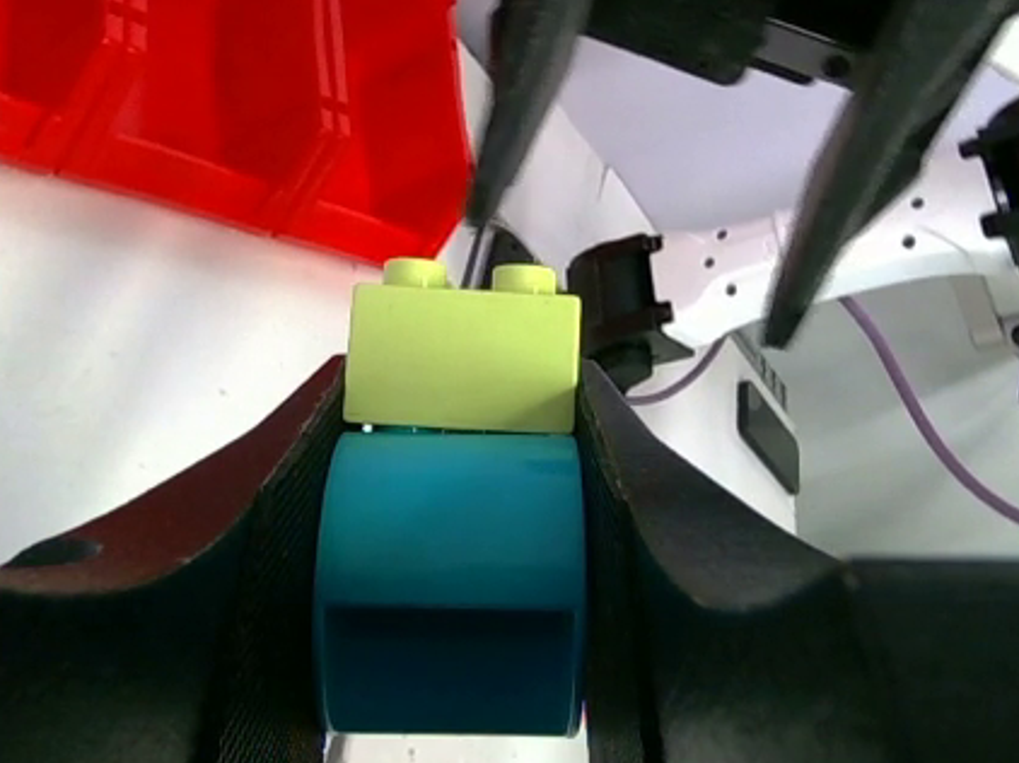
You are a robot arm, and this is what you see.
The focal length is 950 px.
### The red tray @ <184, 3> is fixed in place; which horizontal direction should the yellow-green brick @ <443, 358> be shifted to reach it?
Left.

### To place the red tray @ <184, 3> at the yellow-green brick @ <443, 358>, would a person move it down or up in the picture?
Down.

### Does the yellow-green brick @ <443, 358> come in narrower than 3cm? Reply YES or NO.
YES.

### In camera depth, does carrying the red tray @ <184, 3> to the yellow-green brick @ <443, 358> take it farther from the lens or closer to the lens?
Closer.

